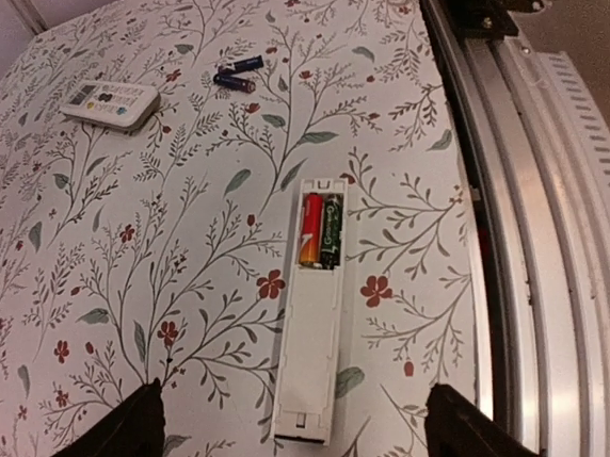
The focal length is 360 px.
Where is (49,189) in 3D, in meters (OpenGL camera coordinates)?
(-0.251, 0.038, -0.296)

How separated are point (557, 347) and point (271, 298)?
6.88 inches

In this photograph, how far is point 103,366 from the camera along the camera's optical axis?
8.20 inches

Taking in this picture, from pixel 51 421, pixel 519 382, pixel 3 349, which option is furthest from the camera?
pixel 3 349

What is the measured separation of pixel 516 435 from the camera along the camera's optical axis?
0.510ft

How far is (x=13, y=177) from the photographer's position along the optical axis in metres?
0.320

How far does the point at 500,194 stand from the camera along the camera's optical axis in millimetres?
219

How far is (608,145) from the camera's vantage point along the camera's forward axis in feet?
0.712

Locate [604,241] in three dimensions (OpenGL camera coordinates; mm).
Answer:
(200, -9, -187)

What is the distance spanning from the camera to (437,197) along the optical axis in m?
0.226

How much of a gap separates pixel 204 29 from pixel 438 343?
1.299 ft

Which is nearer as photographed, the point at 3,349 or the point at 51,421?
the point at 51,421

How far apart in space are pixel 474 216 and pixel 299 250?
4.52 inches

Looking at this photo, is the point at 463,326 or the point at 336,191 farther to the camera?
the point at 336,191

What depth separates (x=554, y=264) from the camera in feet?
0.626

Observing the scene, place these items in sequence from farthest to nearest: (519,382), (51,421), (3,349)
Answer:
(3,349)
(51,421)
(519,382)

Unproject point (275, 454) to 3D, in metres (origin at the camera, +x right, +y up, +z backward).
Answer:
(-0.015, -0.123, -0.172)

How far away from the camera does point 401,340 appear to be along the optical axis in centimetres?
19.1

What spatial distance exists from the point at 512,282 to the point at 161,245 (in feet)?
0.760

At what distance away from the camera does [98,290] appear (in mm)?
236

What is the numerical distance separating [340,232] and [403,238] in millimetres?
43

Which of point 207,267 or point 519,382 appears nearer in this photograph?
point 519,382

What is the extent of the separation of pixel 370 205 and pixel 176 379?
0.164 metres
